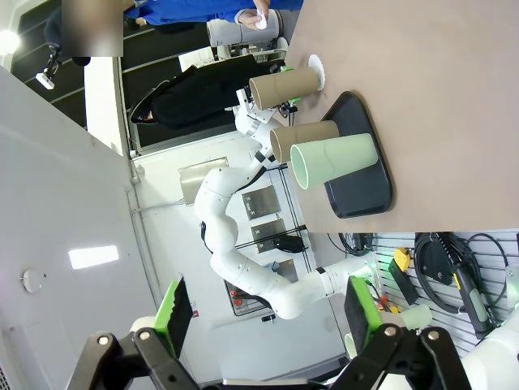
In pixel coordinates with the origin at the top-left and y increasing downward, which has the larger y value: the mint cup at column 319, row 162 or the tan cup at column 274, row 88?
the mint cup
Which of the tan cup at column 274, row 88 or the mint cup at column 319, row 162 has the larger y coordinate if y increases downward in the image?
the mint cup
